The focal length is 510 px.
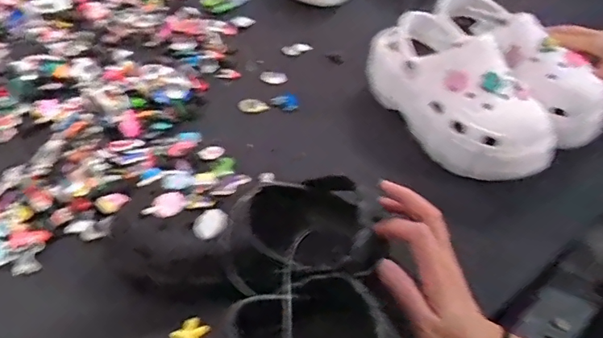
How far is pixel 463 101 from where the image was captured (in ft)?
1.821

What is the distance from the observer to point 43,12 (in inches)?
30.74

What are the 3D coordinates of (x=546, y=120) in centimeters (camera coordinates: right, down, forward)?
(27.3, -5.4, 56.3)

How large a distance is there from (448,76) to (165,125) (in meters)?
0.334

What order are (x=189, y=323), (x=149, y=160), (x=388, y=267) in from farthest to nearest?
(x=149, y=160), (x=388, y=267), (x=189, y=323)

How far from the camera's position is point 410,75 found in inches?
23.36

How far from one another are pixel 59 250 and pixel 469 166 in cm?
43.5

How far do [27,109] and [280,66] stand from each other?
343mm

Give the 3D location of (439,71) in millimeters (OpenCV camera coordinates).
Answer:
(155, -110, 568)

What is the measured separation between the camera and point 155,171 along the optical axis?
0.558 metres

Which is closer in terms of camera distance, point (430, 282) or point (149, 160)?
point (430, 282)

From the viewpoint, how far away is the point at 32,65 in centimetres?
67.3

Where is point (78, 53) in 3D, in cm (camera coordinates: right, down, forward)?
(-30.9, -16.1, 70.7)

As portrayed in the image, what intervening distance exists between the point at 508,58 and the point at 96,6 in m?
0.589

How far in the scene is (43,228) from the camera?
51.0 cm

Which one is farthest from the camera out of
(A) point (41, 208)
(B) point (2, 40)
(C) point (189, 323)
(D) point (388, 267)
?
(B) point (2, 40)

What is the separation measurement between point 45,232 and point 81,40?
332mm

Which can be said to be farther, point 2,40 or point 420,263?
point 2,40

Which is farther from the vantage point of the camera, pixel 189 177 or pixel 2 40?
pixel 2 40

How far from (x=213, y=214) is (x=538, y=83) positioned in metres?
0.399

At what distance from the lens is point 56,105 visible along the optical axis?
2.094 feet

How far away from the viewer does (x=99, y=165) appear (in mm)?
548

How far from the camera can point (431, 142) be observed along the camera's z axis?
1.891 ft
